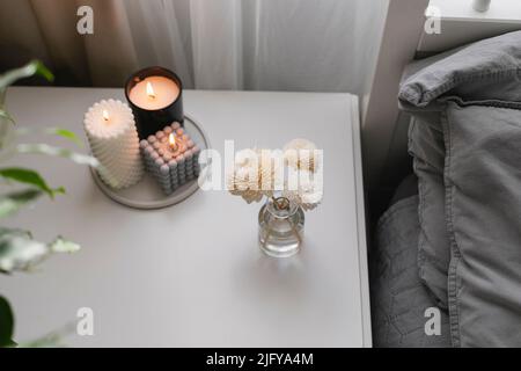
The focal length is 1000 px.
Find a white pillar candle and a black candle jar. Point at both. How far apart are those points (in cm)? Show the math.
White pillar candle: at (115, 143), depth ≈ 136.2 cm
Black candle jar: at (154, 114), depth ≈ 139.8 cm
Difference across the image ≈ 6.5 cm
Depth difference = 139.8 − 136.2 = 3.6 cm
Distance = √(difference across the image² + depth difference²) = √(6.5² + 3.6²) = 7.4 cm
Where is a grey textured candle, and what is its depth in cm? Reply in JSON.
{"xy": [170, 158], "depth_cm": 140.4}
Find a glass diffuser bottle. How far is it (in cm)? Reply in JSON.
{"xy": [280, 227], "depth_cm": 138.4}
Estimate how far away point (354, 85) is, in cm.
164.9
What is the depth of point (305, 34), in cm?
154.4
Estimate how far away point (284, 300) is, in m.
1.38
